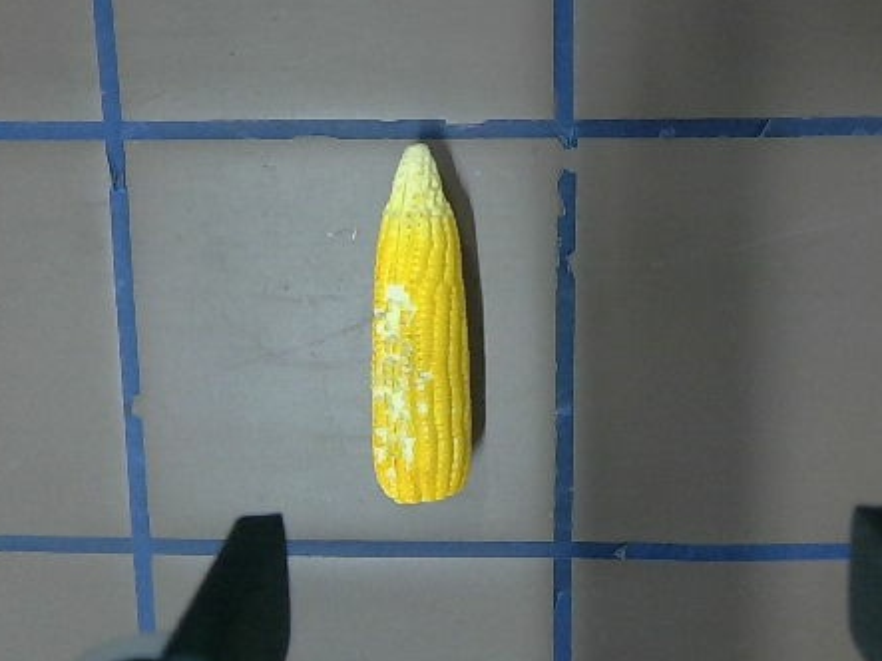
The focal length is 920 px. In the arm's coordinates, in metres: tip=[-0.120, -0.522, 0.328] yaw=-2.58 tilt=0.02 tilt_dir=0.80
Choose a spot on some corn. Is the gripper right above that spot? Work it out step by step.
Corn: at (419, 293)
Where the gripper would land: (528, 237)
Error right in the image: about -0.055 m
Error up in the image: about -0.021 m
Image right, in the arm's axes = (cos(yaw), sin(yaw)) = (cos(-2.58), sin(-2.58)) = (-0.846, -0.533)
Image up, in the arm's axes = (-sin(yaw), cos(yaw)) = (0.533, -0.846)
Move = error right * image right + error up * image up = -0.055 * (-0.846, -0.533) + (-0.021) * (0.533, -0.846) = (0.035, 0.047) m
New position = tip + move = (-0.120, -0.522) + (0.035, 0.047) = (-0.085, -0.475) m
Distance to move = sqrt(0.035^2 + 0.047^2) = 0.059 m
Lined up (within 0.02 m)? 0.059 >= 0.02, so no
